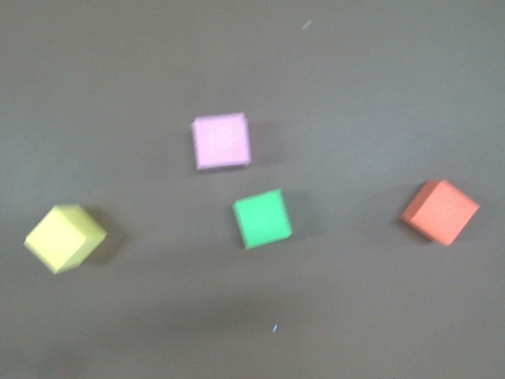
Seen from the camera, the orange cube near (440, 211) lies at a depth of 0.519 metres.
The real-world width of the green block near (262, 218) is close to 0.066 metres.
